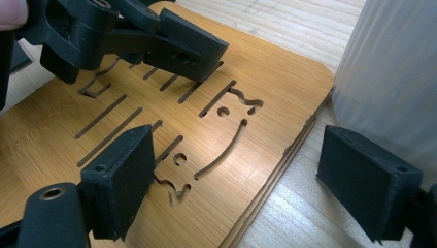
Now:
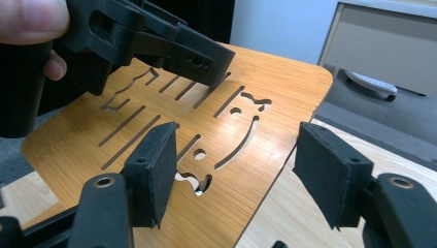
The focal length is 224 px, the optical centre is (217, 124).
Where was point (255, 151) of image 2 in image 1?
moved
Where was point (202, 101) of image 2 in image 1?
moved
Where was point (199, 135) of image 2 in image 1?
moved
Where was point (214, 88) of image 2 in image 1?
moved
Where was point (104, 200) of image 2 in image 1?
on the gripper
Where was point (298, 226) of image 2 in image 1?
out of view
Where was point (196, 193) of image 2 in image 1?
moved
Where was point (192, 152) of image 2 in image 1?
moved
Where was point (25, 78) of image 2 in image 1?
out of view
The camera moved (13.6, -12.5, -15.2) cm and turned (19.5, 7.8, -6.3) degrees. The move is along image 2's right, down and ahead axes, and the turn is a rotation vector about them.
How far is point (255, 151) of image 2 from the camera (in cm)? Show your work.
In image 1: it moved, so can't triangulate
Estimated depth ~ 9.2 cm
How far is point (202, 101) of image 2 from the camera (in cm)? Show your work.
In image 1: it moved, so can't triangulate
Estimated depth ~ 11.8 cm
